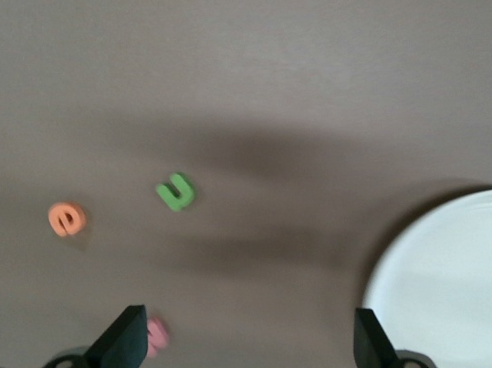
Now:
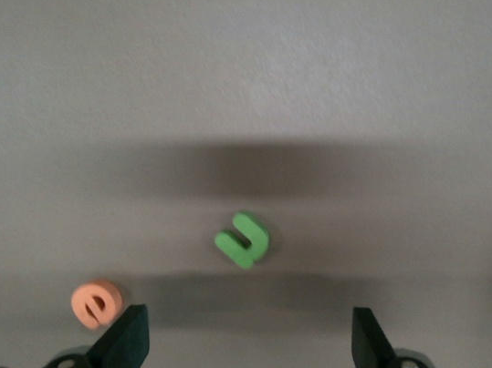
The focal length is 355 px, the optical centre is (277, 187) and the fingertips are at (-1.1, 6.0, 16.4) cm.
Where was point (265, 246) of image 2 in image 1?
[190, 199]
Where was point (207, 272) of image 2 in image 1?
[148, 209]
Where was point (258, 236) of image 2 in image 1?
[187, 191]
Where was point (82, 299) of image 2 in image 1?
[57, 213]
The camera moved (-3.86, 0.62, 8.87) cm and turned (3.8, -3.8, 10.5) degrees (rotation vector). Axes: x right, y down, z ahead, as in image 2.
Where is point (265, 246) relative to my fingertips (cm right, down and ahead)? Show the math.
Same point in image 1: (190, 199)
Lens distortion: small
With the camera's turn undone = (190, 199) rotated by (-3.8, 3.8, -10.5) degrees = (220, 236)
Disparity in x = 220 - 265 = -45 px
Pixels from centre = 220 - 277 = -57 px
Depth = (focal length * move right - pixels from centre * move ahead) / disparity = (355 * (-3.86) - (-57) * 8.87) / (-45) = (-1370.3 - (-505.59)) / (-45) = -864.71 / (-45) = 19.2 cm
Right of the camera = (x - centre x) * depth / focal length = (265 - 277) * 19.2 / 355 = -0.6 cm
Down from the camera = (y - centre y) * depth / focal length = (246 - 187) * 19.2 / 355 = 3.2 cm
Offset = (right, down, depth) - fingertips = (-0.6, 3.2, 19.2) - (-1.1, 6.0, 16.4) = (0.5, -2.8, 2.8) cm
Between the fingers? no
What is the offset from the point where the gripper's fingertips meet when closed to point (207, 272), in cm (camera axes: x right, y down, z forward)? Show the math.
Same point in image 1: (148, 209)
Lens distortion: small
With the camera's turn undone = (148, 209) rotated by (-3.8, 3.8, -10.5) degrees = (181, 253)
Disparity in x = 181 - 207 = -26 px
Pixels from centre = 181 - 277 = -96 px
Depth = (focal length * move right - pixels from centre * move ahead) / disparity = (355 * (-3.86) - (-96) * 8.87) / (-26) = (-1370.3 - (-851.52)) / (-26) = -518.78 / (-26) = 20.0 cm
Right of the camera = (x - centre x) * depth / focal length = (207 - 277) * 20.0 / 355 = -3.9 cm
Down from the camera = (y - centre y) * depth / focal length = (272 - 187) * 20.0 / 355 = 4.8 cm
Offset = (right, down, depth) - fingertips = (-3.9, 4.8, 20.0) - (-1.1, 6.0, 16.4) = (-2.8, -1.2, 3.6) cm
Between the fingers? no
